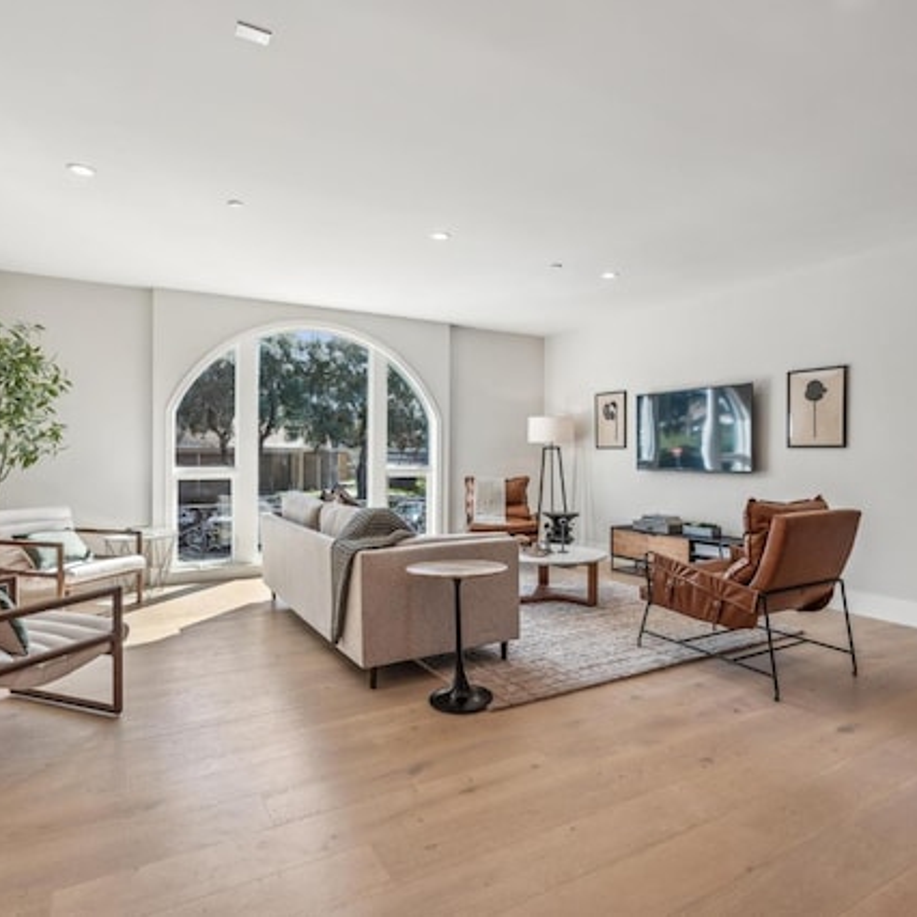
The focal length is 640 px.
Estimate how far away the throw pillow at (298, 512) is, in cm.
441.4
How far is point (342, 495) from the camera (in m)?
4.867
